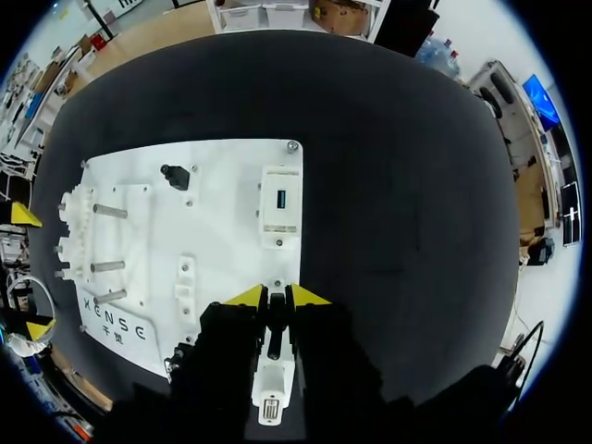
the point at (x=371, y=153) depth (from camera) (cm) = 16.8
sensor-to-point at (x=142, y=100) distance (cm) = 17.6
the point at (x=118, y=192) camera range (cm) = 15.0
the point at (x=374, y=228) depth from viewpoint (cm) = 15.8
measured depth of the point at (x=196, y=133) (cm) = 16.8
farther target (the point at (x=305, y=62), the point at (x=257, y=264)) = point at (x=305, y=62)
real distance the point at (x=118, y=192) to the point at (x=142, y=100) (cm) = 13.6
